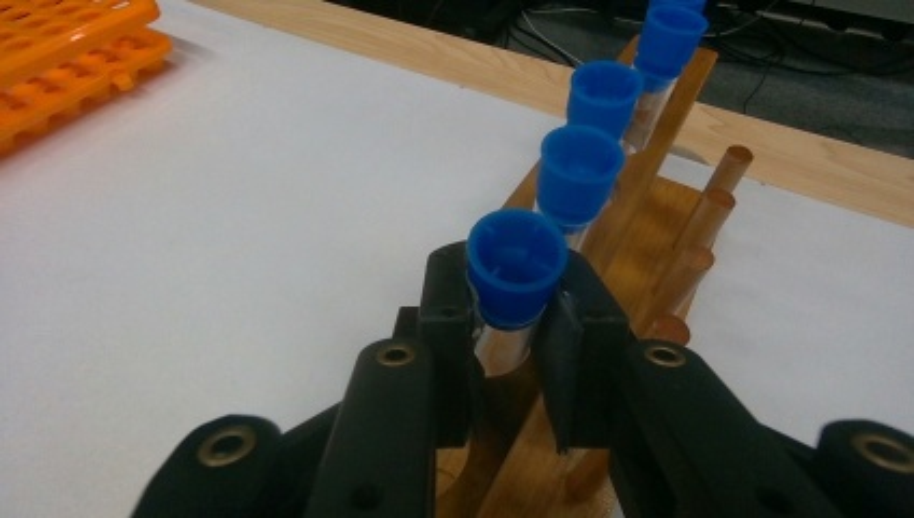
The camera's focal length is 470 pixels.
The real width of the blue cap at (516, 242) is roughly 1.5 centimetres.
The blue-capped test tube at (583, 158) and the blue cap at (516, 242) are 2.0 centimetres apart.
Measured from the camera, the blue cap at (516, 242) is 7.4 centimetres away.
Weighing the blue-capped test tube at (583, 158) against the orange rack for camera distance, the nearer is the blue-capped test tube.
